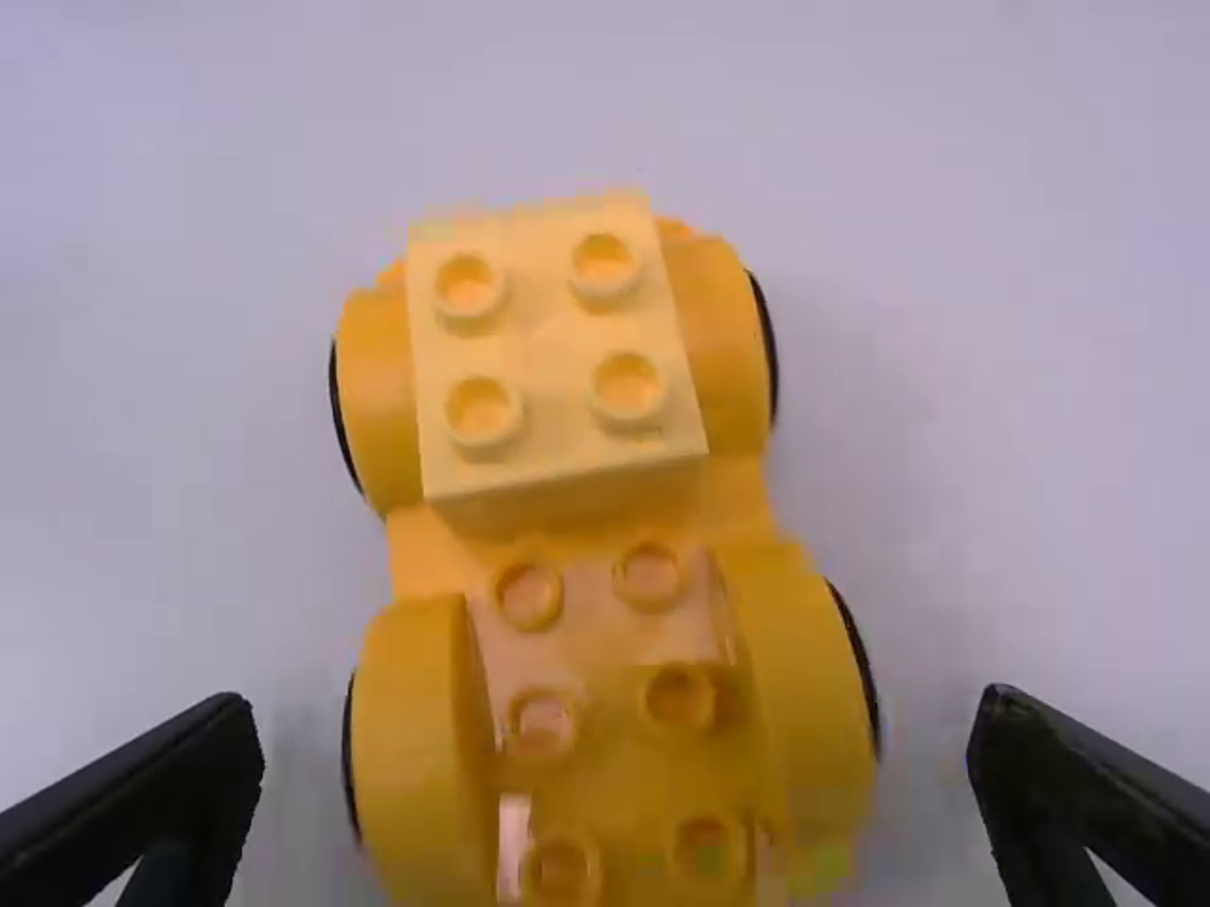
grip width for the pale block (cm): 3.2
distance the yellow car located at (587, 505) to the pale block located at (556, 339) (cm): 2.1
